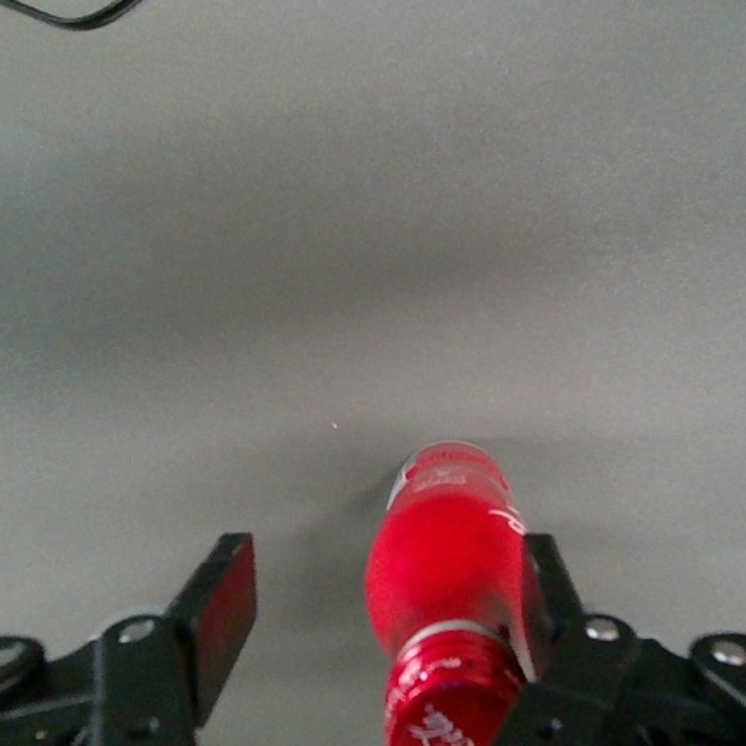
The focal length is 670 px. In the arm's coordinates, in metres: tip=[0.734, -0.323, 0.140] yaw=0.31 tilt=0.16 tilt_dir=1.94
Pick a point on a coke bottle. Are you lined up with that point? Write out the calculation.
Coke bottle: pixel (448, 582)
Going straight down, the gripper lands at: (389, 519)
Gap right in the picture ≈ 0.017 m
Gap up in the picture ≈ -0.007 m
Picture right, in the arm's axes = (cos(yaw), sin(yaw)) = (cos(0.31), sin(0.31)) = (0.952, 0.305)
Picture up, in the arm's axes = (-sin(yaw), cos(yaw)) = (-0.305, 0.952)
Move = gap right × picture right + gap up × picture up = 0.017 × (0.952, 0.305) + (-0.007) × (-0.305, 0.952) = (0.018, -0.001) m
Target = tip + move = (0.734, -0.323) + (0.018, -0.001) = (0.752, -0.324) m
Length of the move = √(0.018² + (-0.001)²) = 0.018 m
Lined up (within 0.02 m)? 0.018 < 0.02, so yes
